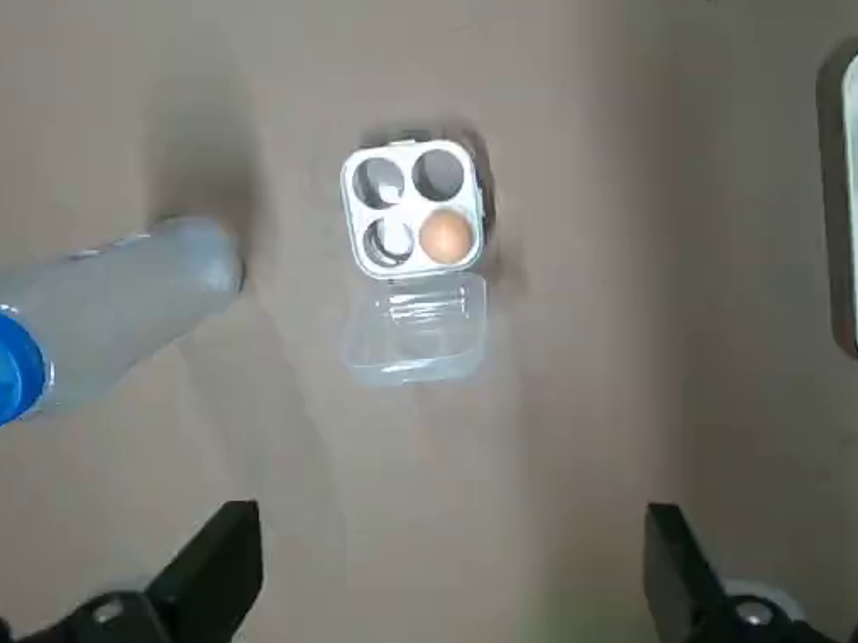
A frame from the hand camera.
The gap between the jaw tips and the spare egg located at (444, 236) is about 349 millimetres.
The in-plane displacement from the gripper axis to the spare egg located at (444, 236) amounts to 33 millimetres left and 56 millimetres up.
